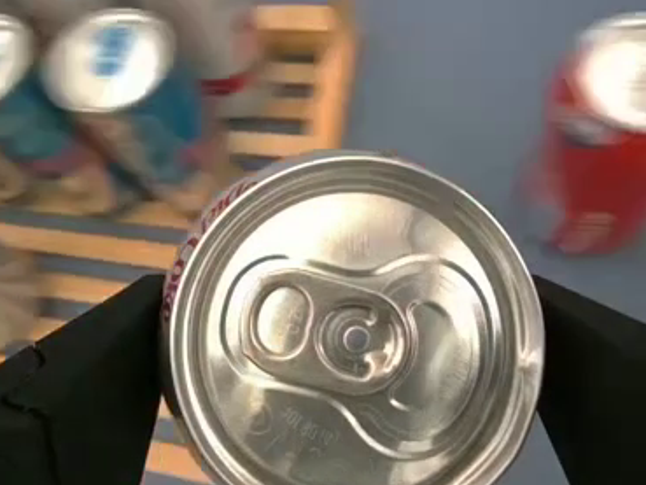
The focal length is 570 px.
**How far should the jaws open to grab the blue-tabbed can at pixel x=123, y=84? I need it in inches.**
2.1 in

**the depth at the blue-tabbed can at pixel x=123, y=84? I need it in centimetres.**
24.5 cm

